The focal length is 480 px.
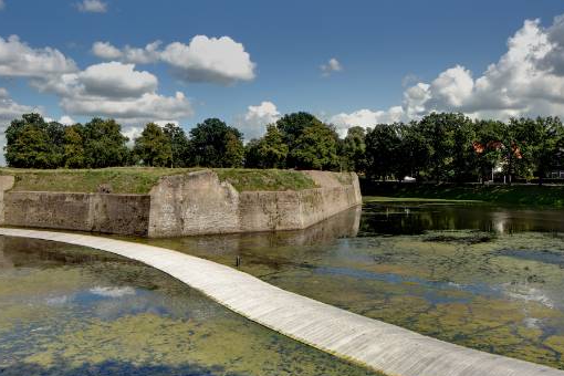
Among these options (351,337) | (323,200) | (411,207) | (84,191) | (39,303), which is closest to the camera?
(351,337)

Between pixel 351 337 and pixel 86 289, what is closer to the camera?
pixel 351 337

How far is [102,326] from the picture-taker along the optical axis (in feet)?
43.1

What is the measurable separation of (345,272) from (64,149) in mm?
54187

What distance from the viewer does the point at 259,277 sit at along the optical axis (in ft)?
62.9

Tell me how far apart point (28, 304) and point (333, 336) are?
31.8 ft

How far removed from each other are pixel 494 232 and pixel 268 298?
23703 millimetres

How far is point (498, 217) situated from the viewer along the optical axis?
4408cm

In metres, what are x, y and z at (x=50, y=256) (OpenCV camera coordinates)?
(-11.25, 3.30, 22.67)

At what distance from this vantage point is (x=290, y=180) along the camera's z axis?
37.3 metres

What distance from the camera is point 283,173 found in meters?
38.6

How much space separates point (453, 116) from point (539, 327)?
61622mm

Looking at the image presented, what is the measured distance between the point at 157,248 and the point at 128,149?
42.5 meters

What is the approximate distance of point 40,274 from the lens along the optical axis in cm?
1889

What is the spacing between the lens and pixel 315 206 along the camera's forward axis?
3979 cm

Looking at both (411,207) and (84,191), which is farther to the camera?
(411,207)

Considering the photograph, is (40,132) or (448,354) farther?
(40,132)

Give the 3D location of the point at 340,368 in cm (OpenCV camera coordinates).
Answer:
(123, 392, 1079)

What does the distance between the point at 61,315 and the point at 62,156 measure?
182ft

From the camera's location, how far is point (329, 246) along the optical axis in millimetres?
27346

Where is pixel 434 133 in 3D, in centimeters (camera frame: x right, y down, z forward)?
(2144, -786, 7043)

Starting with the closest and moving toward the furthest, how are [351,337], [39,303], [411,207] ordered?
[351,337] < [39,303] < [411,207]

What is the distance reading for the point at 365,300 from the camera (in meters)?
16.0
